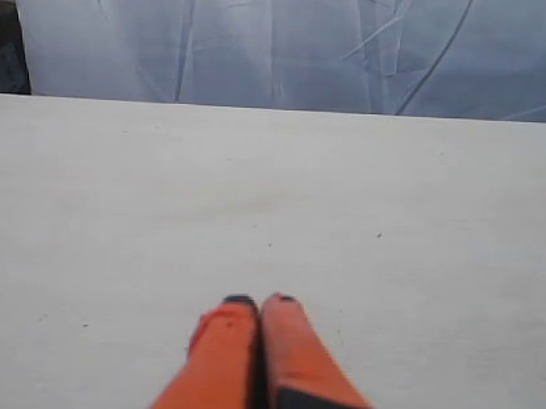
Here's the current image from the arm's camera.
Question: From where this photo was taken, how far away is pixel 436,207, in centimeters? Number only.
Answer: 53.9

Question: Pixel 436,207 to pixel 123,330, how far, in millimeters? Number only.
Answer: 276

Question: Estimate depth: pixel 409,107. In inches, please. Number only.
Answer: 32.9

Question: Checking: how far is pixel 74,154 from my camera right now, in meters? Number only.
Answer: 0.590

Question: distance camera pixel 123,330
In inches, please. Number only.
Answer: 15.7

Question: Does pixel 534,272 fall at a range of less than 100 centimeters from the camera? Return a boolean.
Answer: True

